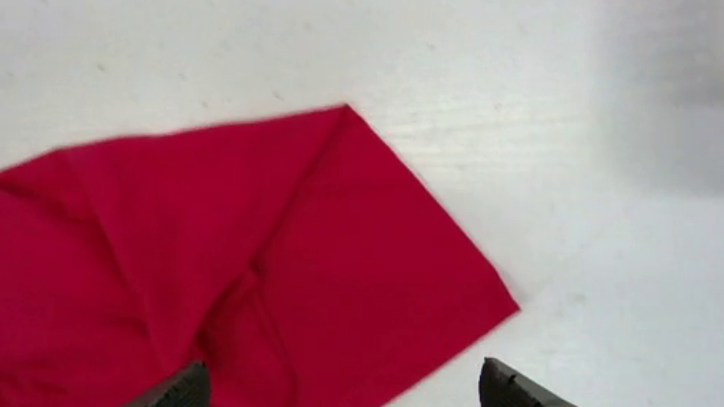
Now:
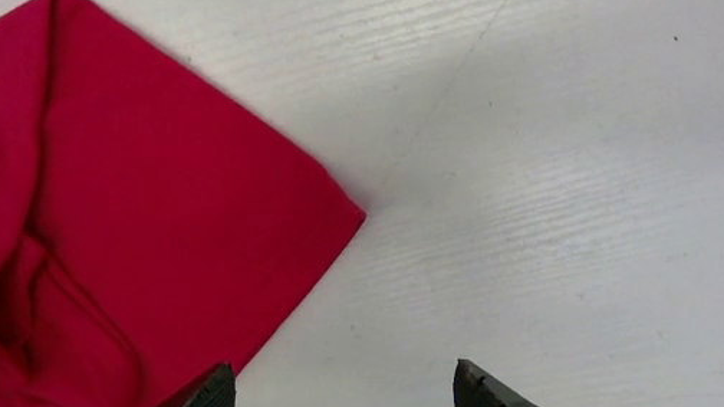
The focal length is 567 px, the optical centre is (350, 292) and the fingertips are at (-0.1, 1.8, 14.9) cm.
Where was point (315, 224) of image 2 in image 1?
[476, 308]
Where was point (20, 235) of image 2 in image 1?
[246, 267]
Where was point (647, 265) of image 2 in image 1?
[702, 390]
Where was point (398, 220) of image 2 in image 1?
[536, 319]
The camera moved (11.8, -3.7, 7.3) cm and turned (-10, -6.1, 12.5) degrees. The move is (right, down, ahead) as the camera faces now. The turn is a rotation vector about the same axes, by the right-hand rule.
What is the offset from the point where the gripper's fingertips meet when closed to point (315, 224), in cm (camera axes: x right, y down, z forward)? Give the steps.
Match in image 1: (476, 308)
Lens distortion: small
With the camera's turn undone = (476, 308) rotated by (10, 6.1, -12.5) degrees = (533, 172)
Disparity in x = 533 − 315 = 218 px
Pixels from centre = 533 − 350 = 183 px
Depth = (focal length × move right − pixels from centre × move ahead) / disparity = (567 × 11.8 − 183 × 7.3) / 218 = (6690.6 − 1335.9) / 218 = 5354.7 / 218 = 24.6 cm
Right of the camera = (x − centre x) × depth / focal length = (315 − 350) × 24.6 / 567 = -1.5 cm
Down from the camera = (y − centre y) × depth / focal length = (224 − 292) × 24.6 / 567 = -3.0 cm
From the fingertips = (right, down, depth) − fingertips = (-1.5, -3.0, 24.6) − (-0.1, 1.8, 14.9) = (-1.4, -4.8, 9.7) cm
Between the fingers? no
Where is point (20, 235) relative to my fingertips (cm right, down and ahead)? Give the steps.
Match in image 1: (246, 267)
Lens distortion: small
With the camera's turn undone = (246, 267) rotated by (10, 6.1, -12.5) degrees = (292, 185)
Disparity in x = 292 − 20 = 272 px
Pixels from centre = 292 − 350 = -58 px
Depth = (focal length × move right − pixels from centre × move ahead) / disparity = (567 × 11.8 − (-58) × 7.3) / 272 = (6690.6 − (-423.4)) / 272 = 7114 / 272 = 26.2 cm
Right of the camera ≈ -15.5 cm
Down from the camera ≈ -2.7 cm
From the fingertips = (right, down, depth) − fingertips = (-15.5, -2.7, 26.2) − (-0.1, 1.8, 14.9) = (-15.4, -4.5, 11.3) cm
Between the fingers? no
